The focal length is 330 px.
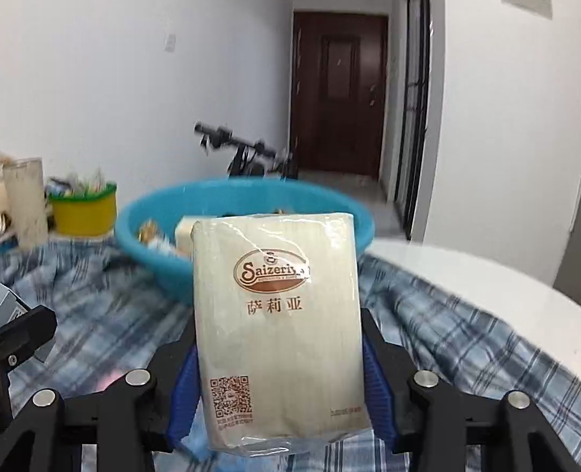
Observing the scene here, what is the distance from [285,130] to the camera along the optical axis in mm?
3947

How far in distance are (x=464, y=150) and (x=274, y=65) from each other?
235.5cm

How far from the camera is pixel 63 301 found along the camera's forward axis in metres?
0.362

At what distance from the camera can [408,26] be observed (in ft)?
8.456

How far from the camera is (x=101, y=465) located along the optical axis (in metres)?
0.046

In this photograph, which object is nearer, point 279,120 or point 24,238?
point 24,238

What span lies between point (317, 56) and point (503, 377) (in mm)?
4191

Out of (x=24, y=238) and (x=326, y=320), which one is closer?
(x=326, y=320)

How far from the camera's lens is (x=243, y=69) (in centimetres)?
221.3

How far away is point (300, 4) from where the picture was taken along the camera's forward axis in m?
3.441

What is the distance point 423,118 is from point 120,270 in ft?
7.858

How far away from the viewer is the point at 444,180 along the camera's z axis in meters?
1.493

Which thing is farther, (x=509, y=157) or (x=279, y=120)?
(x=279, y=120)

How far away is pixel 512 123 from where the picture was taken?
1.299 meters

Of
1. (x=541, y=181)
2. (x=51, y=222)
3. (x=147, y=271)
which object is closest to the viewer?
(x=147, y=271)

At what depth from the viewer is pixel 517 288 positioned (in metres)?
0.458

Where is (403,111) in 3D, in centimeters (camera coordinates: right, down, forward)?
(112.0, -121.6, 294.7)

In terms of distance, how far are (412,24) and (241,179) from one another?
2.800m

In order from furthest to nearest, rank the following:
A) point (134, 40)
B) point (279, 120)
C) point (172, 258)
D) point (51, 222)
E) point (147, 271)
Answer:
point (279, 120) → point (134, 40) → point (51, 222) → point (147, 271) → point (172, 258)

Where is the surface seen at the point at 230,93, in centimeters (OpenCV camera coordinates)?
(-40.0, -95.8, 206.1)

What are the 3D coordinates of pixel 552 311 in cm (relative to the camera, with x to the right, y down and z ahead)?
(41.7, 12.1, 39.2)

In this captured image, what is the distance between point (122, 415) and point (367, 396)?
0.070m

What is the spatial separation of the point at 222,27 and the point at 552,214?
2231 millimetres
